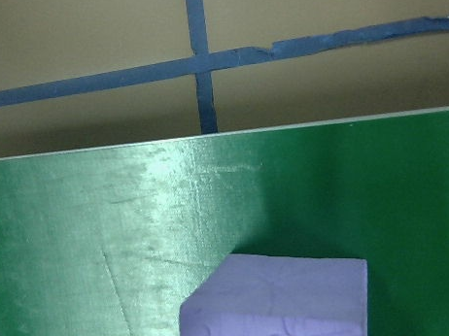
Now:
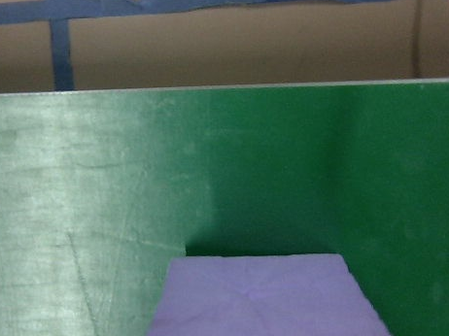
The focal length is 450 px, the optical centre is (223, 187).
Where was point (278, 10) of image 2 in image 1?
[397, 43]
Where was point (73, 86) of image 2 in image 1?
[216, 127]
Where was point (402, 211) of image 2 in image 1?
out of view
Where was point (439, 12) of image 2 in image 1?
out of view
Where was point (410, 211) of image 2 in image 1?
out of view
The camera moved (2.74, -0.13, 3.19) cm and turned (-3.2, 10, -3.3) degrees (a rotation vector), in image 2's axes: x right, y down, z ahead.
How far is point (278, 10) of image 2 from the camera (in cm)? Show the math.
Same point in image 1: (397, 43)
Lens distortion: small
With the camera's turn undone = (397, 43) rotated by (3.2, -10, 3.3) degrees = (322, 31)
Parallax in x = 322 - 278 = 44 px
Pixels from centre = 322 - 223 = 99 px
Depth = (focal length × move right - pixels from centre × move ahead) / parallax = (450 × 2.74 - 99 × 3.19) / 44 = (1233 - 315.81) / 44 = 917.19 / 44 = 20.8 cm
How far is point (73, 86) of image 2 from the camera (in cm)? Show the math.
Same point in image 1: (216, 127)
Lens distortion: small
With the camera's turn undone = (216, 127) rotated by (3.2, -10, 3.3) degrees = (140, 97)
Parallax in x = 140 - 73 = 67 px
Pixels from centre = 140 - 223 = -83 px
Depth = (focal length × move right - pixels from centre × move ahead) / parallax = (450 × 2.74 - (-83) × 3.19) / 67 = (1233 - (-264.77)) / 67 = 1497.77 / 67 = 22.4 cm
